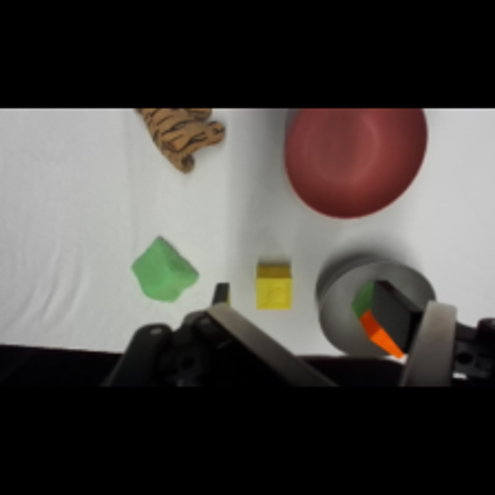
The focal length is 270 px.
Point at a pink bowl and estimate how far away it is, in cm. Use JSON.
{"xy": [341, 162], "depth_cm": 39.4}
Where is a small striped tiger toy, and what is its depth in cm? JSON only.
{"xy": [177, 133], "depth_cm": 33.0}
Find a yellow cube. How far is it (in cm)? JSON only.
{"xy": [275, 283], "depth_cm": 42.1}
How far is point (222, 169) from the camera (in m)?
0.411
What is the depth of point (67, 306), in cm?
51.3
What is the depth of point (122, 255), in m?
0.471
